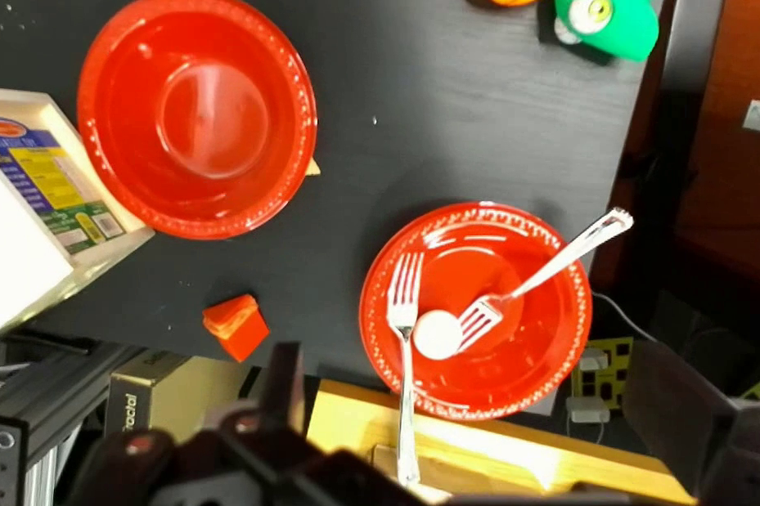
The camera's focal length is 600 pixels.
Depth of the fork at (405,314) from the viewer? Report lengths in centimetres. Estimated at 46.7 centimetres.
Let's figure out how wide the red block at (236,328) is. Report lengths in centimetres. I'd say 4.7 centimetres.
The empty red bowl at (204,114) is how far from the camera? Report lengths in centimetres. Its depth is about 48.1 centimetres.
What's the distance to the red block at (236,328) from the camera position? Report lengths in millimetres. Looks like 487 millimetres.
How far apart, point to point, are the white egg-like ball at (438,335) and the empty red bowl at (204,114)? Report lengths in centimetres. ~26.0 centimetres
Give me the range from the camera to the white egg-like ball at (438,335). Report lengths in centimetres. 49.4 centimetres from the camera.
